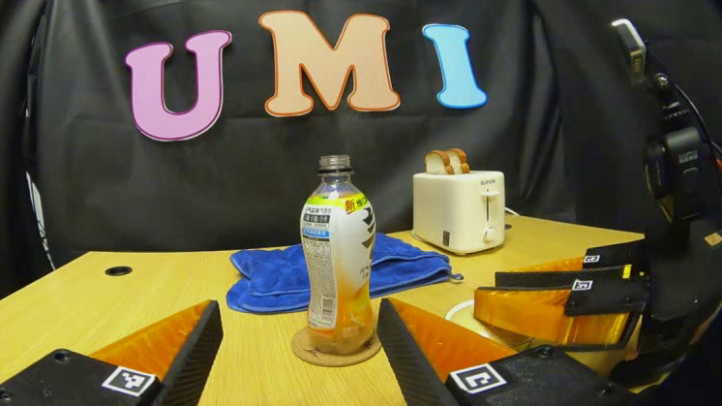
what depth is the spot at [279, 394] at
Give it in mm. 211
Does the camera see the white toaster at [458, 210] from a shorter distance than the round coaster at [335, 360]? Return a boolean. false
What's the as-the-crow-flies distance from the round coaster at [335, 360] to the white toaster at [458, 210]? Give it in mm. 399
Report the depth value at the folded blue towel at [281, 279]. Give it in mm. 421
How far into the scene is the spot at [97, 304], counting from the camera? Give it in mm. 304
